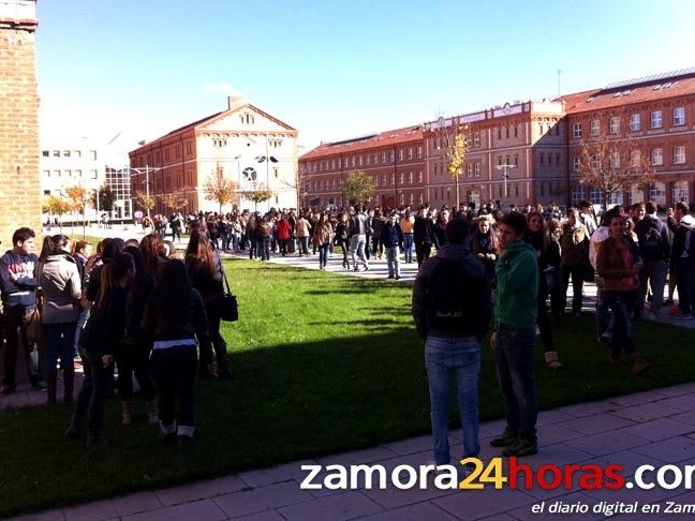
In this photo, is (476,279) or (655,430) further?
(655,430)

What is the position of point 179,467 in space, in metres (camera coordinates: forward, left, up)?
(5.65, 1.25, -1.55)

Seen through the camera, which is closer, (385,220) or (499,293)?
(499,293)

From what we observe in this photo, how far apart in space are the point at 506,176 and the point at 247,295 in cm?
6674

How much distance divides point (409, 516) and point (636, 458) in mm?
2005

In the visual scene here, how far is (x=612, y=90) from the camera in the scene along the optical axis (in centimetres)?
7939

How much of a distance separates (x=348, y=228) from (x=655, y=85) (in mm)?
59625

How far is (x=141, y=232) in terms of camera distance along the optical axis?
60.2 meters

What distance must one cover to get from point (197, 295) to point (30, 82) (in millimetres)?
4747

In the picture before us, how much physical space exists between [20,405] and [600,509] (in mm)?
5829

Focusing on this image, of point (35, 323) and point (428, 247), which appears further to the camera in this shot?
point (428, 247)

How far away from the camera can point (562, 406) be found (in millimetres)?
7206

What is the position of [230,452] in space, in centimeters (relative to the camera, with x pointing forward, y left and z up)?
(598, 93, -152)

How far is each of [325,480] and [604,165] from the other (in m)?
66.0

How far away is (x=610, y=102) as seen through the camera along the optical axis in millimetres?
75805

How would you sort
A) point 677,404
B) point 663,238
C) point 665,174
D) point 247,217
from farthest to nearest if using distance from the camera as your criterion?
point 665,174
point 247,217
point 663,238
point 677,404

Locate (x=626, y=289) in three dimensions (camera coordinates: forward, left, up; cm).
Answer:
(846, -309, -33)

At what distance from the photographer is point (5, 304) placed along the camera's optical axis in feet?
26.8

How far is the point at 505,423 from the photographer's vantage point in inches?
265

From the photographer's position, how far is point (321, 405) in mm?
7336

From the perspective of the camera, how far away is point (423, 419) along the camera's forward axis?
22.3 ft

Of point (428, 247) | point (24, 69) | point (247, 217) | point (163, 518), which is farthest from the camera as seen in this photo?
point (247, 217)

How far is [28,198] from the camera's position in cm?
947
